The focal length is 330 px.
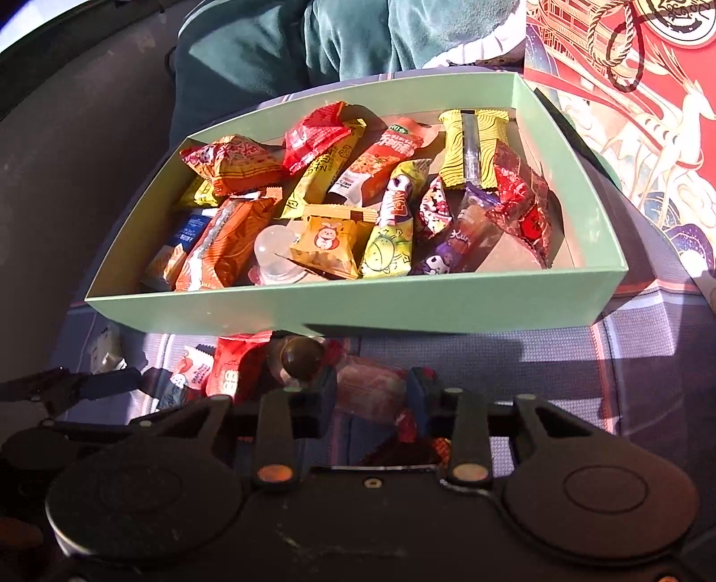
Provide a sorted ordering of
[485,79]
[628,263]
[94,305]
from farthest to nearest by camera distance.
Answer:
1. [485,79]
2. [94,305]
3. [628,263]

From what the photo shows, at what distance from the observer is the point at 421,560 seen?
0.118 ft

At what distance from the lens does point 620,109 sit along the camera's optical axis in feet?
0.57

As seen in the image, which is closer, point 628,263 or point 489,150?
point 628,263

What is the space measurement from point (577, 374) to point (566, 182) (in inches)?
4.86

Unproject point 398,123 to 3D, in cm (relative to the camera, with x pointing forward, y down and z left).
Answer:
(29.2, -16.4, -2.6)

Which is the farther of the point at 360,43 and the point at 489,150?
the point at 360,43

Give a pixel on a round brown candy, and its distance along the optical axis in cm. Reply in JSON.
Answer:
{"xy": [302, 355], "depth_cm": 18.8}

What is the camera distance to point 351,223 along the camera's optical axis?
21.4 centimetres

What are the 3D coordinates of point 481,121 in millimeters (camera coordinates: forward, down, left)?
(257, -153, -97)

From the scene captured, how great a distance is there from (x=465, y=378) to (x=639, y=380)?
10.8cm

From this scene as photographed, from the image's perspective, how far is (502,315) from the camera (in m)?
0.16

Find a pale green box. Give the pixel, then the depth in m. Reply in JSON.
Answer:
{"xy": [339, 308], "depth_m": 0.170}

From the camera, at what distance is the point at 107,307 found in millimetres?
209

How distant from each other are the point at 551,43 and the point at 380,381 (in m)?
0.32

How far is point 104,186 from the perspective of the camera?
0.80 metres

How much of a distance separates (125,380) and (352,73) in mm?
555

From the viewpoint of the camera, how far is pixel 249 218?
0.25 m

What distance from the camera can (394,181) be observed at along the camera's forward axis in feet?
0.73

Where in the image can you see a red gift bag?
(648, 112)
